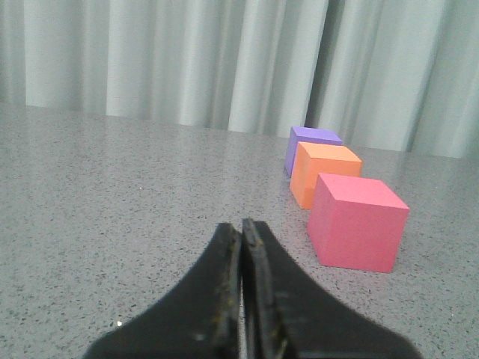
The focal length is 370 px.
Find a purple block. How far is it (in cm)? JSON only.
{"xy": [300, 134], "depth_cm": 49.1}
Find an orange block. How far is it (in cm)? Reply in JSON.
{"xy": [316, 158], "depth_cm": 39.1}
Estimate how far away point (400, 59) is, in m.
0.693
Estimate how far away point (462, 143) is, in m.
0.754
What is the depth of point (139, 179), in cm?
42.2
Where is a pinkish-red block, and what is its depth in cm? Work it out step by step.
Location: (358, 217)
Edge pixels: (310, 216), (403, 229)
Size in pixels = sqrt((403 - 310)**2 + (229 - 216)**2) = 94 px
Actual size ~ 8.0 cm
Distance from the camera = focal length * actual size / size in pixels = 370 * 8.0 / 94 = 31.5 cm
